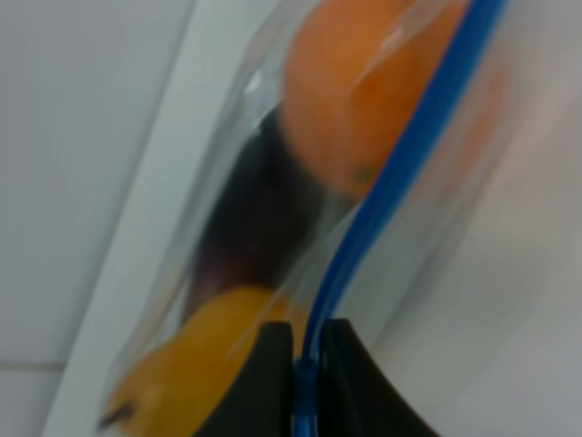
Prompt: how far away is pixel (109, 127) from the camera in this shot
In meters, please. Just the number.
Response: 0.402

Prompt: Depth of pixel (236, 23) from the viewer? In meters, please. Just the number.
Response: 0.322

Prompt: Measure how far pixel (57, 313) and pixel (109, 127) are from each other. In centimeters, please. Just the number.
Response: 13.9

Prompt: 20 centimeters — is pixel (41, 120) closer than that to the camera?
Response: no

